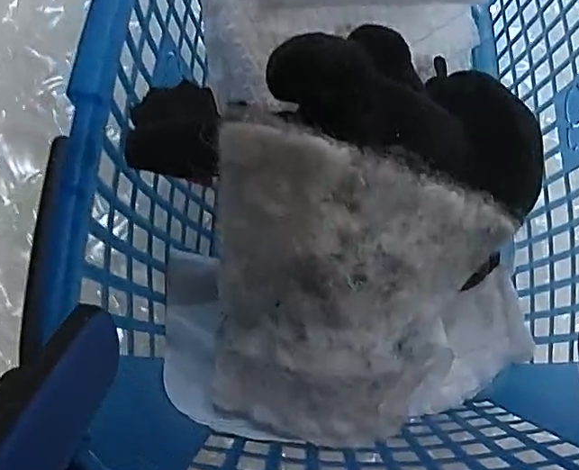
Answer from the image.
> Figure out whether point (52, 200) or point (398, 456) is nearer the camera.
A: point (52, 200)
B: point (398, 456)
A: point (52, 200)
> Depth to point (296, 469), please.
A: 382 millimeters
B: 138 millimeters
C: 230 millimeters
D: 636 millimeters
B: 138 millimeters
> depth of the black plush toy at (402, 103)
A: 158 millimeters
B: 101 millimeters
A: 158 millimeters
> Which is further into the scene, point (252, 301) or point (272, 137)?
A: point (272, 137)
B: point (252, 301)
B: point (252, 301)
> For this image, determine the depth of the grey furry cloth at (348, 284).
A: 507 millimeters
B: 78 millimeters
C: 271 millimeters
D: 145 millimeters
D: 145 millimeters
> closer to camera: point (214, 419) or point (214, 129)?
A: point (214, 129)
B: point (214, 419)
A: point (214, 129)
